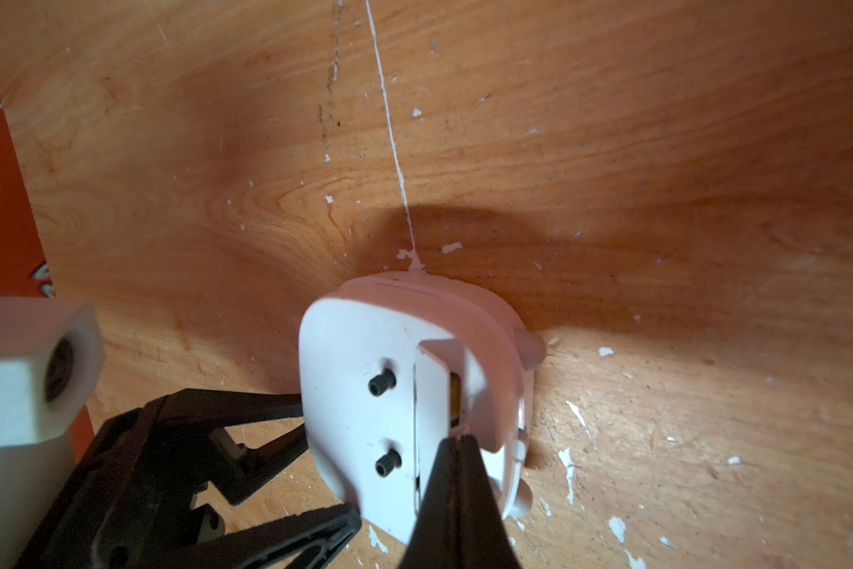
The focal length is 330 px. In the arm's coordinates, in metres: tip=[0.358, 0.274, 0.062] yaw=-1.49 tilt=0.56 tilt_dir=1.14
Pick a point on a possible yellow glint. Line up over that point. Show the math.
Possible yellow glint: pixel (456, 389)
Spot straight below the gripper: (517, 378)
Gap right in the image ≈ -0.004 m
Gap up in the image ≈ 0.017 m (measured parallel to the ground, though from here the point appears below the landing spot)
Image right, in the arm's axes = (cos(yaw), sin(yaw)) = (cos(-1.49), sin(-1.49)) = (0.081, -0.997)
Image up, in the arm's axes = (-sin(yaw), cos(yaw)) = (0.997, 0.081)
Move = gap right × image right + gap up × image up = -0.004 × (0.081, -0.997) + 0.017 × (0.997, 0.081) = (0.017, 0.005) m
Target = tip + move = (0.358, 0.274) + (0.017, 0.005) = (0.375, 0.279) m
Distance to move = √(0.017² + 0.005²) = 0.018 m
Lined up to begin with (within 0.02 m)? 0.018 < 0.02, so yes
